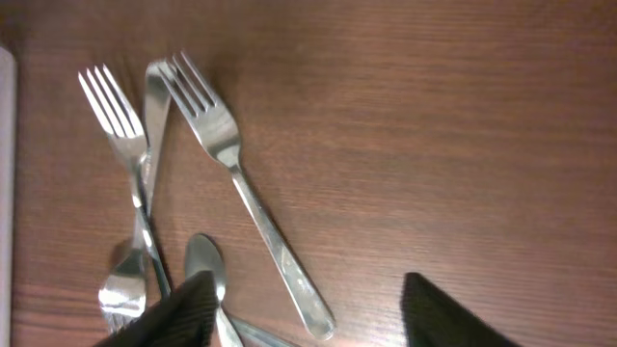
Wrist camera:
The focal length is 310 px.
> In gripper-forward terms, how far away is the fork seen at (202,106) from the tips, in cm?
About 12.7 cm, forward only.
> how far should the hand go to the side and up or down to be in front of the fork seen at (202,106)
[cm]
That's 6.6 cm left and 2.7 cm up.
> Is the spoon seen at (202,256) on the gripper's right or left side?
I'm going with left.
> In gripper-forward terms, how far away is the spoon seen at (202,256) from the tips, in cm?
Still 9.0 cm.
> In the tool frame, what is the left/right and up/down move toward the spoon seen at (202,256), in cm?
It's 6.7 cm left and 6.3 cm down in the gripper's frame.
